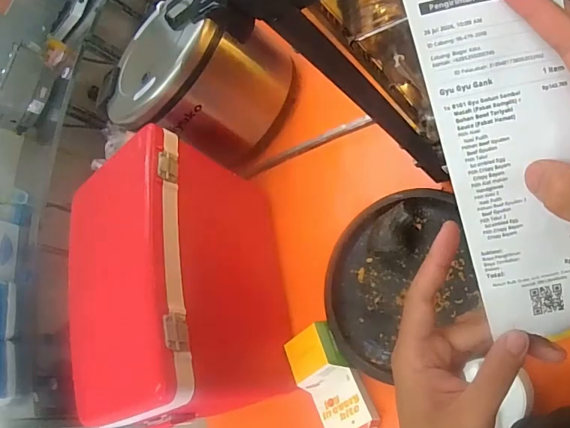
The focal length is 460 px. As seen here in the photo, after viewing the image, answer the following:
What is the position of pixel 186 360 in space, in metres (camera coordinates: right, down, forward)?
(-0.159, 0.209, 0.672)

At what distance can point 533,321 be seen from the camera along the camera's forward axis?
0.825 feet

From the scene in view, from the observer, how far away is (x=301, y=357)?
861 mm

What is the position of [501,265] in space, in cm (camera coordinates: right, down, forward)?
(12.5, 2.8, 24.6)

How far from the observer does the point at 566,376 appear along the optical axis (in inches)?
23.68

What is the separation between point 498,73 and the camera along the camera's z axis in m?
0.210

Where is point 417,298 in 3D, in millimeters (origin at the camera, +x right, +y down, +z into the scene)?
(83, 53, 278)

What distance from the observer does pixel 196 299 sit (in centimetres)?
75.2

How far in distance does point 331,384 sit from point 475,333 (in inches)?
23.80

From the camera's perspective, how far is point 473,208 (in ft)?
0.789

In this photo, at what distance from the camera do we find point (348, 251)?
2.902 ft

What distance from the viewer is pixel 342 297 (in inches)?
33.93

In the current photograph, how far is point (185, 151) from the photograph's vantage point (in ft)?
3.197
